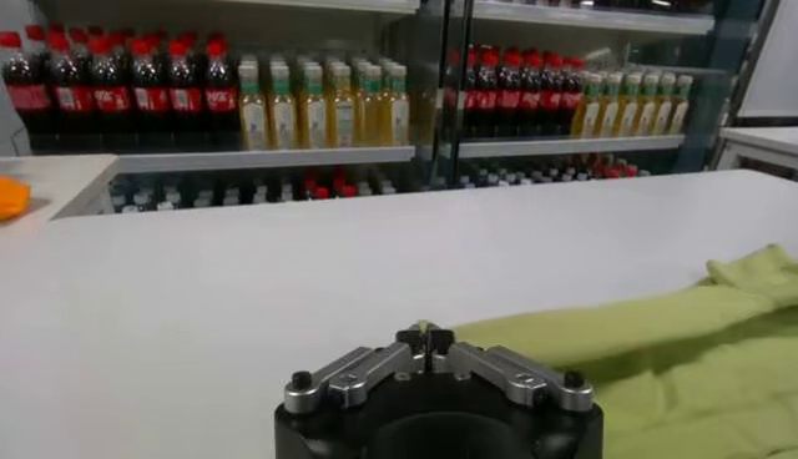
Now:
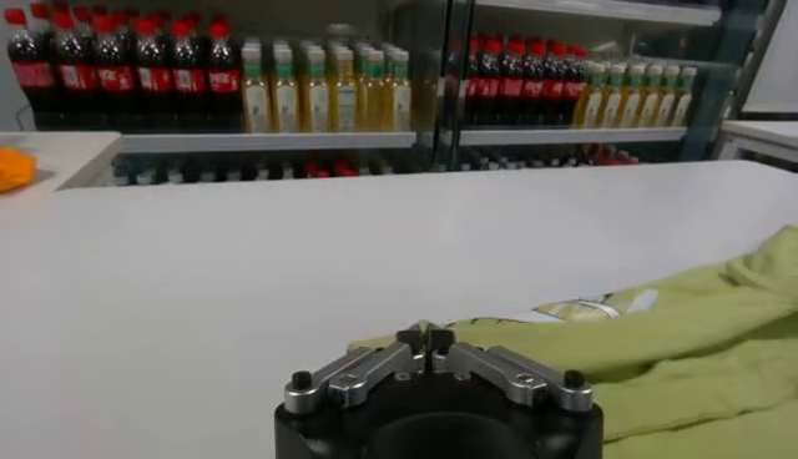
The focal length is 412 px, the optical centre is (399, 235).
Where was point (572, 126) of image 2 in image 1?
[571, 136]
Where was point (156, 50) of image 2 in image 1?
[152, 70]
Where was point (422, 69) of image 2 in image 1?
[419, 82]
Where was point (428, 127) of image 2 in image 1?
[427, 140]
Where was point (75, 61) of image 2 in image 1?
[71, 83]
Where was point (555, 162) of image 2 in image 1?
[554, 172]
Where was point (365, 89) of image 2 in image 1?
[363, 104]
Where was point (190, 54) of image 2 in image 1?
[186, 73]
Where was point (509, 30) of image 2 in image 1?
[505, 42]
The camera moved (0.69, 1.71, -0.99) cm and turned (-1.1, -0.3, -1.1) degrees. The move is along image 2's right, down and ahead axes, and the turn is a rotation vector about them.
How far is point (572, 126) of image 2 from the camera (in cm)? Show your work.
Same point in image 1: (571, 136)
Lens distortion: small
With the camera's turn undone = (571, 136) rotated by (1.1, 0.3, 1.1) degrees = (576, 131)
Shift in y = 131 - 126 = 5 px, too small to triangulate
Depth by eye: about 128.1 cm
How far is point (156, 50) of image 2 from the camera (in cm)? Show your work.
Same point in image 1: (152, 70)
Lens distortion: small
With the camera's turn undone = (152, 70) rotated by (1.1, 0.3, 1.1) degrees = (156, 57)
Shift in y = 57 - 50 = 7 px, too small to triangulate
Depth by eye: about 86.2 cm
